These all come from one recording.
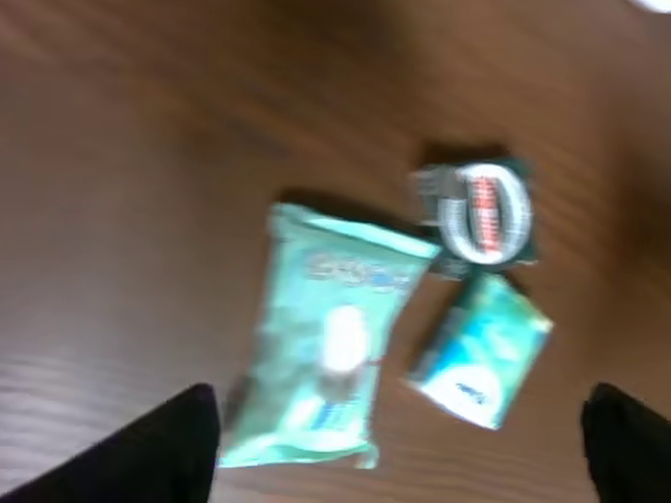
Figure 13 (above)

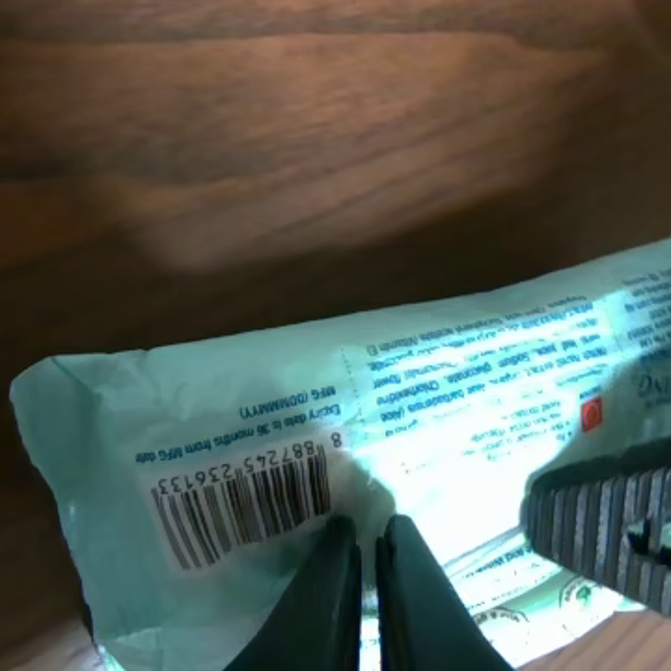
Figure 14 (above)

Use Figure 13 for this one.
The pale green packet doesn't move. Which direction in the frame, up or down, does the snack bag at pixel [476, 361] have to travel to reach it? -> up
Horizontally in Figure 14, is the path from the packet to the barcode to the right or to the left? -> left
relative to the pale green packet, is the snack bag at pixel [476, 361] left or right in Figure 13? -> right
